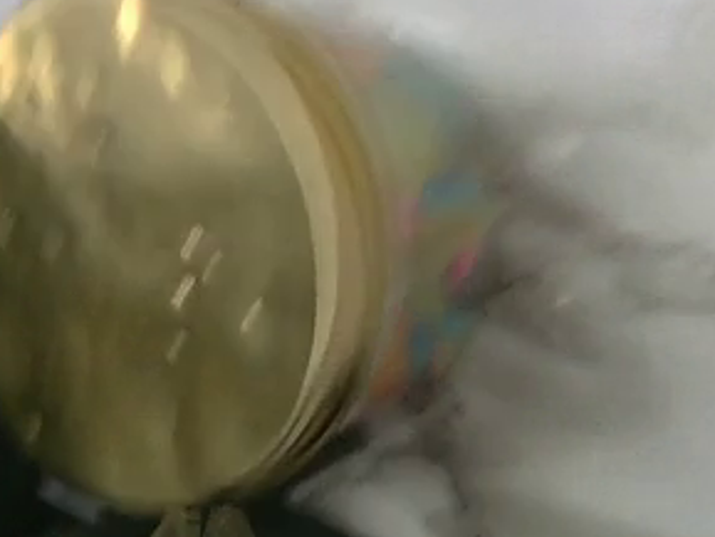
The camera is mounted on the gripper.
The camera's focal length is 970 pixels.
1. Is the spot at pixel (246, 352) or the spot at pixel (515, 533) the nearer one? Reply in plain English.
The nearer to the camera, of the spot at pixel (246, 352) and the spot at pixel (515, 533), is the spot at pixel (246, 352).
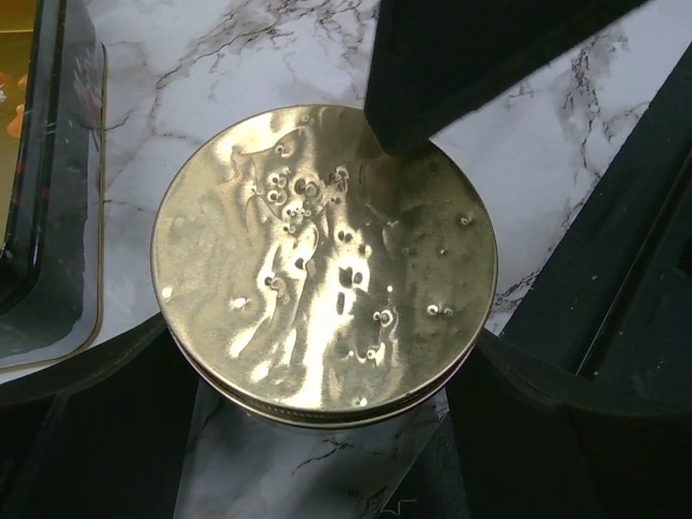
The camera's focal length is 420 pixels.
2. Is the spot at pixel (277, 215) or the spot at pixel (582, 17) the nearer one? Reply in plain English.
The nearer to the camera, of the spot at pixel (277, 215) and the spot at pixel (582, 17), is the spot at pixel (582, 17).
